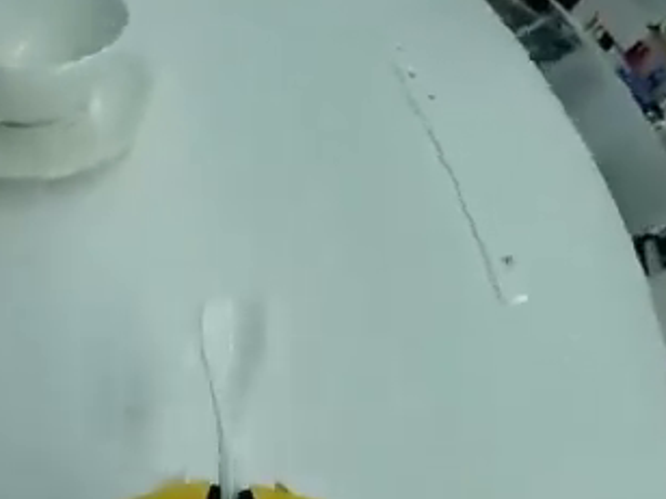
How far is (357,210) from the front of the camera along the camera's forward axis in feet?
1.09

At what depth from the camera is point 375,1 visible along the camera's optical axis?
56.0cm

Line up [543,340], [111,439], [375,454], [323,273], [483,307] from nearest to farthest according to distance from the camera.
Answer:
[111,439] → [375,454] → [323,273] → [483,307] → [543,340]

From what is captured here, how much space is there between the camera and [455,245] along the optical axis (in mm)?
383

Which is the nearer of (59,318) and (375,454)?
(59,318)

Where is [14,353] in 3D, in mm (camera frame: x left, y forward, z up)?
(141, 164, -47)

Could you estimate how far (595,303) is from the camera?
530 mm

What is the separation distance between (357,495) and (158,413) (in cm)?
12.3

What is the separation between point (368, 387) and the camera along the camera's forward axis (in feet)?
0.88

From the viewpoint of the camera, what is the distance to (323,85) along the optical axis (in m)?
0.38

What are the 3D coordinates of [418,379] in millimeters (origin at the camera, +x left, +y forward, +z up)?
(-60, 294, -85)

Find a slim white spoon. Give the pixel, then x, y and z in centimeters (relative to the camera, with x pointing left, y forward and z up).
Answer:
(221, 400), at (5.4, 21.4, -7.6)

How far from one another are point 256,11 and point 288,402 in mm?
351

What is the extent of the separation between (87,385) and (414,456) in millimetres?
199

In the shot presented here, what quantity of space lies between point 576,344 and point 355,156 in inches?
12.76

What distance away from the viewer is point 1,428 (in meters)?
0.15

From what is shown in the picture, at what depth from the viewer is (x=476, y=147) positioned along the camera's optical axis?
498mm

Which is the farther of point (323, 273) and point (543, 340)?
point (543, 340)
